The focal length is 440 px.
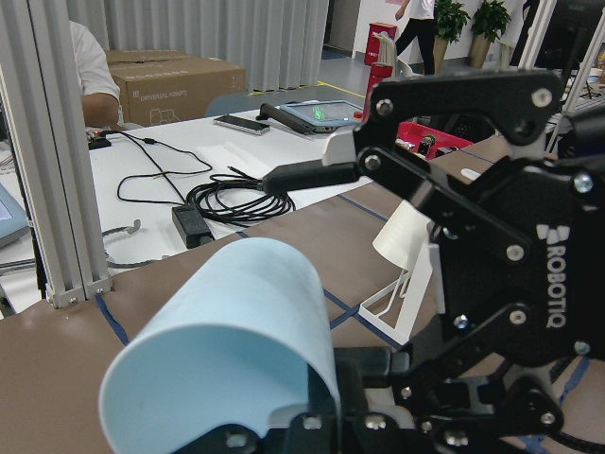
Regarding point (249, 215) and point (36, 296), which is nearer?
point (36, 296)

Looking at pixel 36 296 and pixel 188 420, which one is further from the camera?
pixel 36 296

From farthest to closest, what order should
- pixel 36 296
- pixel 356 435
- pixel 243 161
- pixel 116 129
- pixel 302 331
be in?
1. pixel 116 129
2. pixel 243 161
3. pixel 36 296
4. pixel 302 331
5. pixel 356 435

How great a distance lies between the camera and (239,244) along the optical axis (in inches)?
7.94

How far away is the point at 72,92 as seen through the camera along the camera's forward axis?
41.5 cm

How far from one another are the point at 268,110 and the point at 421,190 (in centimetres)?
129.1

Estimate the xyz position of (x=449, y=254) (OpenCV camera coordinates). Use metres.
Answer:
(0.053, 0.011, 0.162)

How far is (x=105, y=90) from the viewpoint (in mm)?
1402

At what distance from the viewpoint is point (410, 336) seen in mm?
532

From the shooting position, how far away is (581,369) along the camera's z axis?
20.77 inches

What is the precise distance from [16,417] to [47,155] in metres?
0.242

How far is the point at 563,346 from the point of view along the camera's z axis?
6.34 inches

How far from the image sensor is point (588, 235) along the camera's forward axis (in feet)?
0.480

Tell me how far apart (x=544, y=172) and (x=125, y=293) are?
51.0cm

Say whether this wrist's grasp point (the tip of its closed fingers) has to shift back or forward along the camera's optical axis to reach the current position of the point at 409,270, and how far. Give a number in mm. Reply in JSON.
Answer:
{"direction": "forward", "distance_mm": 343}

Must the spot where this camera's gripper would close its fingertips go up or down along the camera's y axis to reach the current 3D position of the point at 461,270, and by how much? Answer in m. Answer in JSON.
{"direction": "up", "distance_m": 0.042}

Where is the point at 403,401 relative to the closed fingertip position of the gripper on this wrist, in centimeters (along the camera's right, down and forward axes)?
(2.9, 1.5, 2.3)

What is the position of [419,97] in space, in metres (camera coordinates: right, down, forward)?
(0.038, -0.043, 0.147)

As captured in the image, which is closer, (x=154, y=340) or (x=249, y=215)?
(x=154, y=340)

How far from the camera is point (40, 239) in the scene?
1.489 feet

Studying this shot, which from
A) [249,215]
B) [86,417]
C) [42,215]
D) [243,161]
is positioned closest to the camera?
[86,417]

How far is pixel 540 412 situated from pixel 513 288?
5.4 cm

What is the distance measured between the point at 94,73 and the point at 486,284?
4.994 feet

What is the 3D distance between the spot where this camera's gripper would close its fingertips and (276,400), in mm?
32

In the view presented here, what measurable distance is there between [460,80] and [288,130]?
123.2cm

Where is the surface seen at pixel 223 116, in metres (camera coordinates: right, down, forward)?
(-0.257, -0.341, 1.360)

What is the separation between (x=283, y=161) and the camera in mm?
1138
